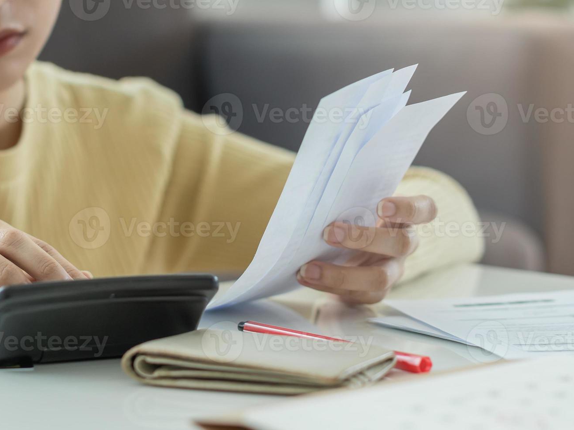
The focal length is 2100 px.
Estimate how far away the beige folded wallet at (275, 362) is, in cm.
125.1
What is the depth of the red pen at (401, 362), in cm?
127.9
